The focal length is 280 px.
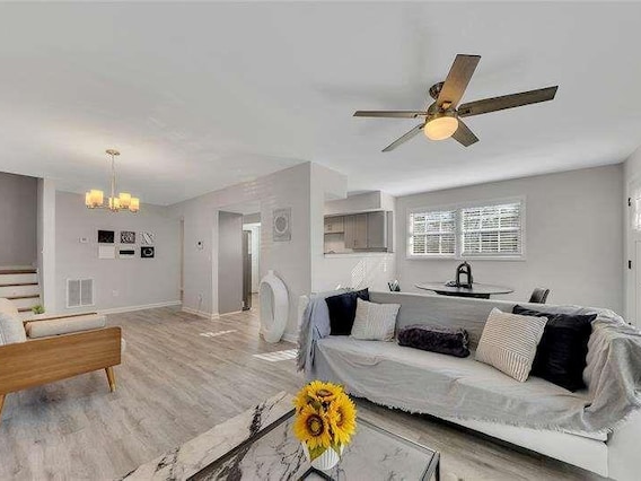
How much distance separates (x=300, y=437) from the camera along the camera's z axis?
1.07 metres

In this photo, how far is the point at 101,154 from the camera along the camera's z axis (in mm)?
3563

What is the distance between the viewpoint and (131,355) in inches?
138

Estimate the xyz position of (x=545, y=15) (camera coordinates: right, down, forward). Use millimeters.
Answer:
(1189, -1187, 1424)

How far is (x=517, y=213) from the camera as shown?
476 centimetres

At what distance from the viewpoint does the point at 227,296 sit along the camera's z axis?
19.2ft

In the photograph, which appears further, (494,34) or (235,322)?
(235,322)

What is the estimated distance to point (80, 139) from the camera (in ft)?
10.2

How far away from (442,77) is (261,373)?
3130 mm

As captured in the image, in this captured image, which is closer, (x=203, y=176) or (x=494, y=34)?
(x=494, y=34)

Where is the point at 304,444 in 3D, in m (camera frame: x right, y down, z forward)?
(-0.06, 0.81, 1.11)

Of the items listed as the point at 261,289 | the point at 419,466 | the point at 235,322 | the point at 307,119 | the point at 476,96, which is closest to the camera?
the point at 419,466

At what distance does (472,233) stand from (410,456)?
4.89 meters

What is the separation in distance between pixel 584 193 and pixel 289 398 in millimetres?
5163

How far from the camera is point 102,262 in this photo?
6040 millimetres

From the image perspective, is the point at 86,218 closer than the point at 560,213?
No

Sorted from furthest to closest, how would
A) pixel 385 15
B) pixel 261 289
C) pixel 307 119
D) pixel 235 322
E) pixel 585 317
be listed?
pixel 235 322, pixel 261 289, pixel 307 119, pixel 585 317, pixel 385 15

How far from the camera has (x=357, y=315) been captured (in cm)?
271

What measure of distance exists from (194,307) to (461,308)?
5.42 metres

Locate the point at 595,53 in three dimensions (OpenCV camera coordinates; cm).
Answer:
(172, -117, 168)

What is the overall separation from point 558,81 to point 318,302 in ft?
8.50

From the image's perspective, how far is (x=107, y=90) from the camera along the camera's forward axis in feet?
7.17

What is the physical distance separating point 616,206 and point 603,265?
89 cm
